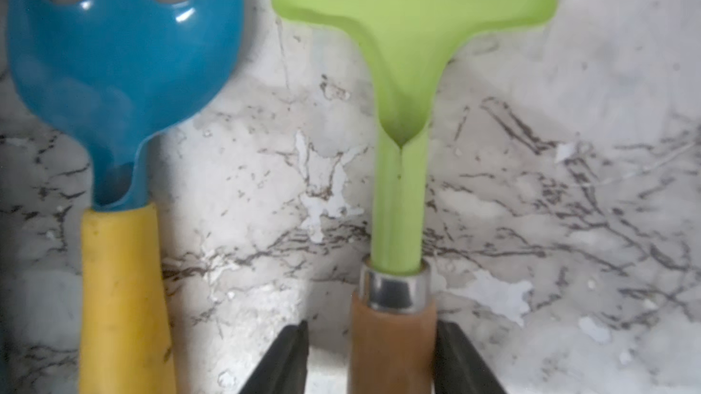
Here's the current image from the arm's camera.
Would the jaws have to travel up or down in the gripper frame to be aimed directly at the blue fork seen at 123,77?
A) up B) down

A

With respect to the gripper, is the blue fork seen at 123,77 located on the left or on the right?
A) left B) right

A

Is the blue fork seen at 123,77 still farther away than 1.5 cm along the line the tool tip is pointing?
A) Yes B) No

A

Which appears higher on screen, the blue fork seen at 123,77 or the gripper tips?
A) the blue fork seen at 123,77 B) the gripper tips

A

